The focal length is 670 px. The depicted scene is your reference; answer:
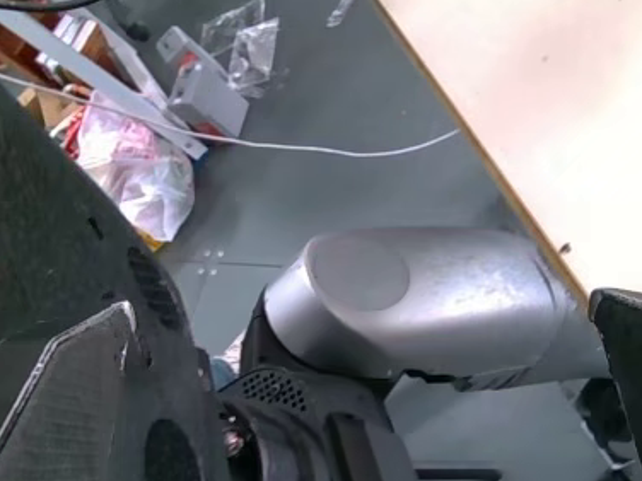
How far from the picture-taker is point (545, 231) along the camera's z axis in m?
0.212

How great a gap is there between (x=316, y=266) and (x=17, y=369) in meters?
0.283

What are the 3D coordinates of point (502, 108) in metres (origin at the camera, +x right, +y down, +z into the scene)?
(0.066, -0.048, 0.245)

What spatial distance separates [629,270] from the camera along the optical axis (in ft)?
0.619

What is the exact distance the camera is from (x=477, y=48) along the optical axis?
0.877ft

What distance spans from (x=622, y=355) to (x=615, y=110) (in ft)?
0.458

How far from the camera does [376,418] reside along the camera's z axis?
31.7cm

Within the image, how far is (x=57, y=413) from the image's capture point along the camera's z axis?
0.076m

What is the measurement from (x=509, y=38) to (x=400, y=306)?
0.490 feet

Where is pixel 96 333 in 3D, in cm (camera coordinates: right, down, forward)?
(-3.1, 1.3, 9.1)

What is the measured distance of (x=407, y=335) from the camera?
35.1 cm

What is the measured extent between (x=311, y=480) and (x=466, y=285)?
0.502ft

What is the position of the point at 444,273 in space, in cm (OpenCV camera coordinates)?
(6.8, 1.8, 36.9)

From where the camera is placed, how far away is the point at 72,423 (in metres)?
0.080

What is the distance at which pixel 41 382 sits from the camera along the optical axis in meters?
0.073

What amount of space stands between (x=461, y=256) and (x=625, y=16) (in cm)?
17.4

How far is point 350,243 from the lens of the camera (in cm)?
36.5
